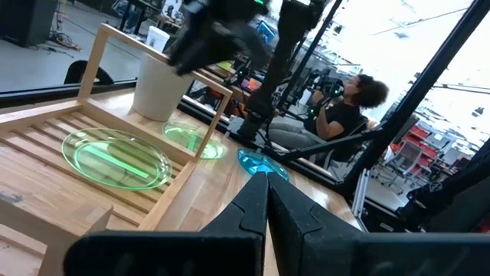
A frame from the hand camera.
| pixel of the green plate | (x=115, y=156) |
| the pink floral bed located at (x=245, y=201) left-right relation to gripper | not visible |
